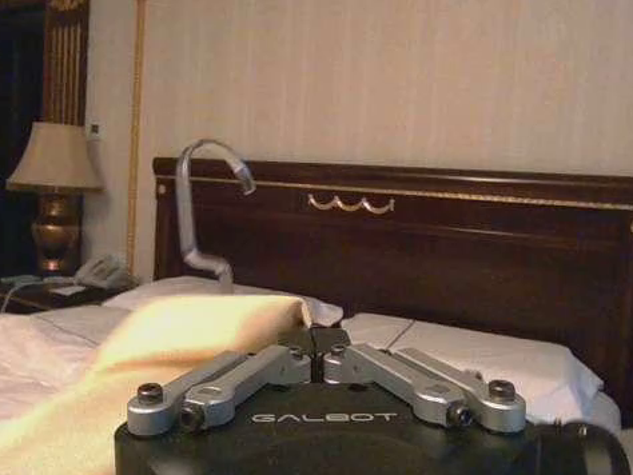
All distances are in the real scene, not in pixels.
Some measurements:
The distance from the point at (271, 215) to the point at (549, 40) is 1.16m.
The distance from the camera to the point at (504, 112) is 1.78m.
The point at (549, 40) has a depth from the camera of 1.71m.
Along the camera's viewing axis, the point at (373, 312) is 1.97m out.
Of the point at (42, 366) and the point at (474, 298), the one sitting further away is the point at (474, 298).
